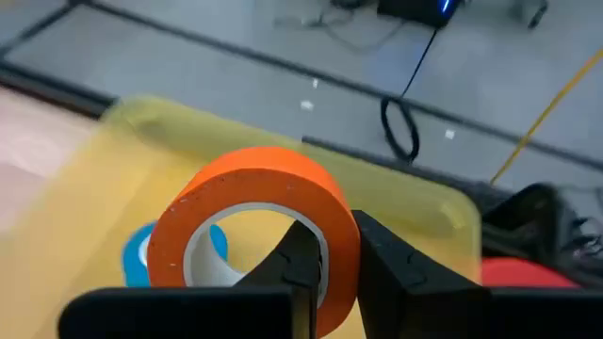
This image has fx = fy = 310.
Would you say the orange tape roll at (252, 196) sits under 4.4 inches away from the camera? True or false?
true
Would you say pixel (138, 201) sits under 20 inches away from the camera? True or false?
true
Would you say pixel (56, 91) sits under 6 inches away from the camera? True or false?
false
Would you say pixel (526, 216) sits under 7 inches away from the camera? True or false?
false
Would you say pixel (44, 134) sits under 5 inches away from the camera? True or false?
false
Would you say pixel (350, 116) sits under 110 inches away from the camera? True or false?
true
